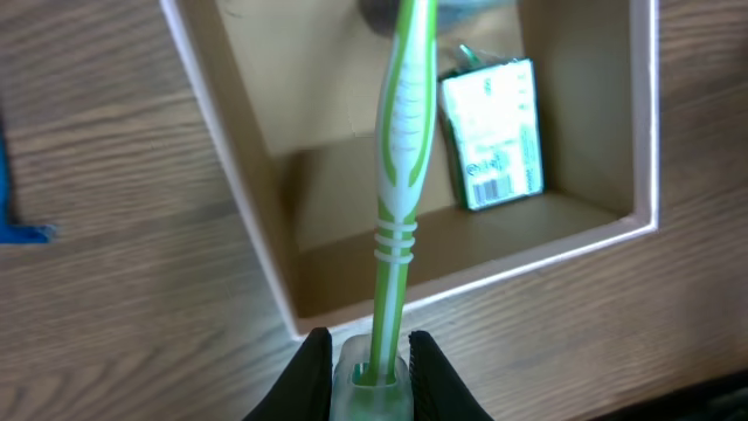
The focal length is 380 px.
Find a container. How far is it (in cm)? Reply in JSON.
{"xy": [284, 59], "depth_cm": 22.9}
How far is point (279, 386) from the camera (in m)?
0.065
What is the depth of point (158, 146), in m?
0.233
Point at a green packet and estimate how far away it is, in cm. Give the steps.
Position in the image: (486, 94)
Edge pixels: (483, 67), (497, 203)
Span in pixels = √((497 − 483)² + (203 − 67)²) = 137 px
True span ≈ 8.8 cm
Depth = focal length × true span ÷ span in pixels = 380 × 8.8 ÷ 137 = 24.4 cm
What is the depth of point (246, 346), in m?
0.283
